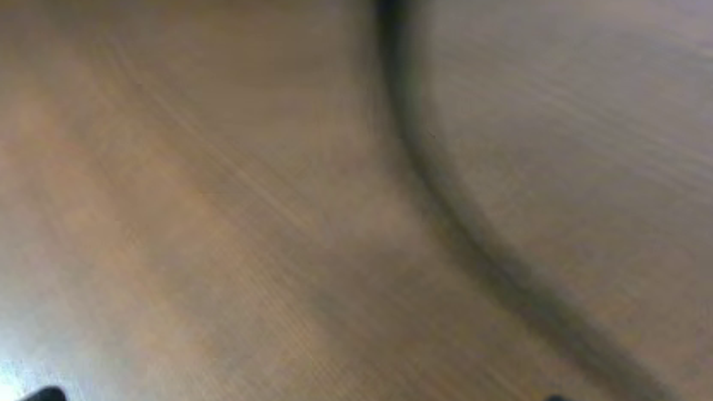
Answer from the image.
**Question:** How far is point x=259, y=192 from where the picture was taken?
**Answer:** about 0.319 meters

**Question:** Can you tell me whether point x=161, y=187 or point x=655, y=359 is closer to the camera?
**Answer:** point x=655, y=359

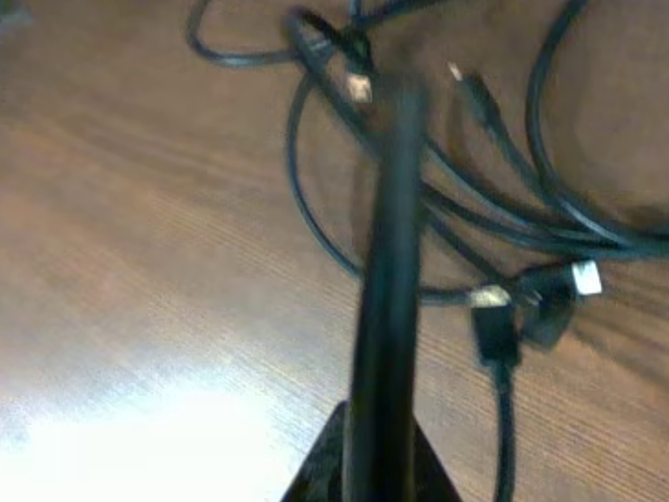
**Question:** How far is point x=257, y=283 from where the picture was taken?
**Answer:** about 0.312 meters

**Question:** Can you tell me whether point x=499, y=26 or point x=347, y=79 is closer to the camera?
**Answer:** point x=499, y=26

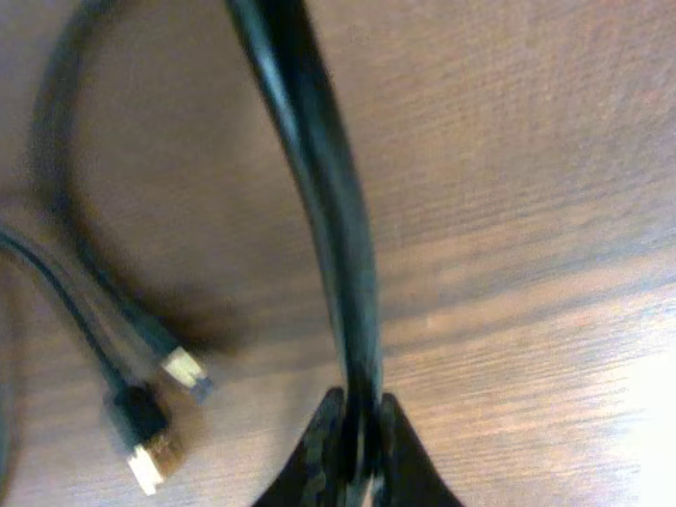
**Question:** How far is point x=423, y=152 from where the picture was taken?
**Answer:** about 0.130 meters

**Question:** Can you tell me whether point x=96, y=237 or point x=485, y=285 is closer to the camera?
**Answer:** point x=485, y=285

